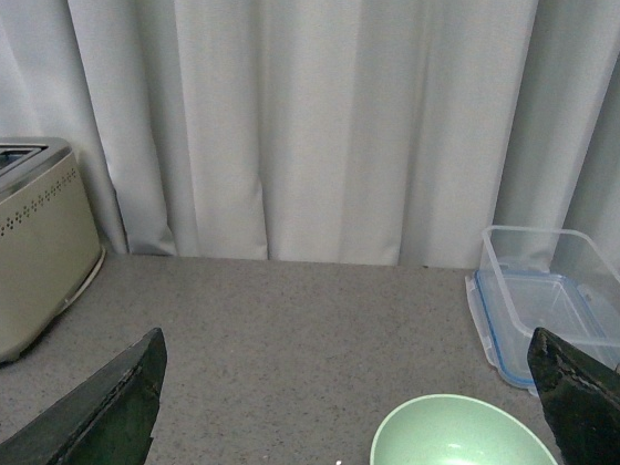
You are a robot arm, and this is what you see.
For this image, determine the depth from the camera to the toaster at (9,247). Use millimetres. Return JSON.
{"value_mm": 449}
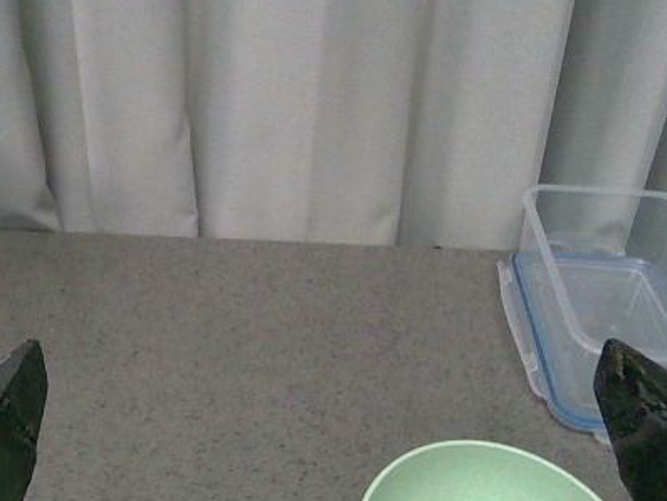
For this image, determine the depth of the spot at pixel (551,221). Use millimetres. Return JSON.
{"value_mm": 629}
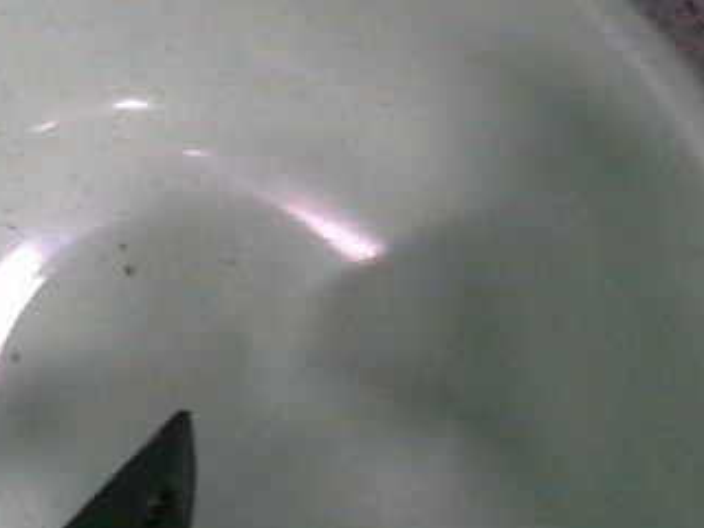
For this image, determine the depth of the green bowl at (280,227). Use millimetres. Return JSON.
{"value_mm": 114}
